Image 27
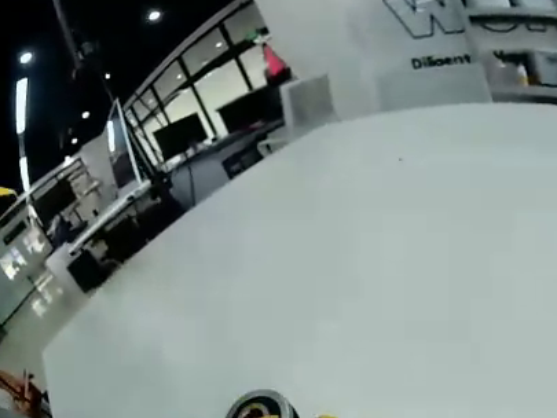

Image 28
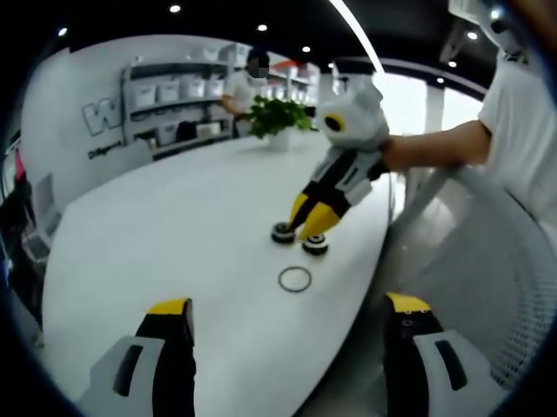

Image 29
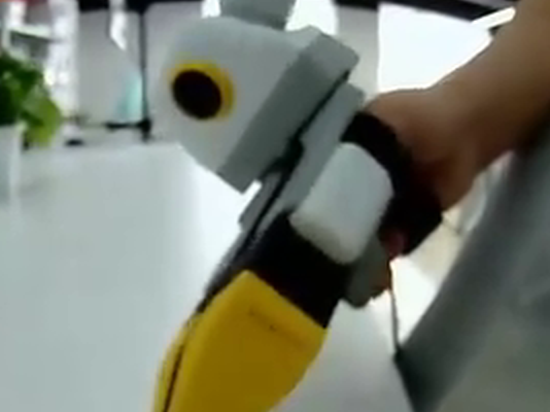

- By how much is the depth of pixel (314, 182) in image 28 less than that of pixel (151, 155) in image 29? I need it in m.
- 1.05 m
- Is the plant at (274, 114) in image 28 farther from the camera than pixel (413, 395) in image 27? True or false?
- true
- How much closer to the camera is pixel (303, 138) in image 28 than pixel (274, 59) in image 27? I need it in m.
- 0.93 m
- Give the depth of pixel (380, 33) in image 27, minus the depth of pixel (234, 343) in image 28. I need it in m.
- 1.82 m
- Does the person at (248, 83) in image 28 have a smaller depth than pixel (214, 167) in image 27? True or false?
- true
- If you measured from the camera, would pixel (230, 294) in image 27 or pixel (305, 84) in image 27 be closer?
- pixel (230, 294) in image 27
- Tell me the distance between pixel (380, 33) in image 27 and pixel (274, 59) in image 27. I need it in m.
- ~0.90 m
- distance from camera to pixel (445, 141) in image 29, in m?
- ~0.19 m
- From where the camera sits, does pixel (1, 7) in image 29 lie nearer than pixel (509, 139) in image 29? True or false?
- false
